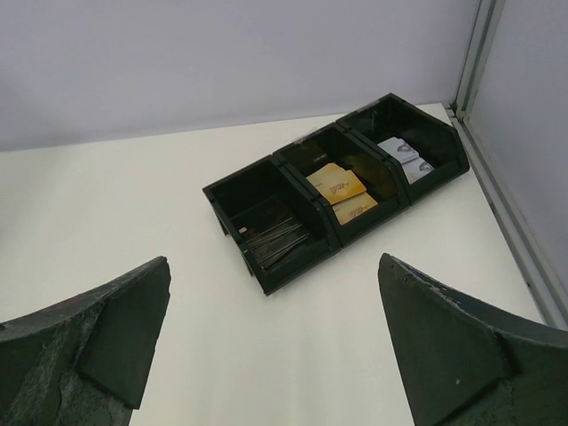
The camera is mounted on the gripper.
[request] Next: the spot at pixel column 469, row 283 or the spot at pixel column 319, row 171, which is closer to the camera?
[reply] Of the spot at pixel column 469, row 283 and the spot at pixel column 319, row 171, the lower depth value goes to the spot at pixel column 469, row 283.
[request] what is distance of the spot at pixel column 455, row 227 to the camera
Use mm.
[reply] The spot at pixel column 455, row 227 sits 495 mm from the camera.
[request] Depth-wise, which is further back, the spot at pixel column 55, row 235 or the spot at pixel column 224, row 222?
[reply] Checking the spot at pixel column 55, row 235 against the spot at pixel column 224, row 222, the farther from the camera turns out to be the spot at pixel column 55, row 235.
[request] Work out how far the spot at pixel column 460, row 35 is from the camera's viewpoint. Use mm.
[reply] The spot at pixel column 460, row 35 appears at a camera distance of 618 mm.
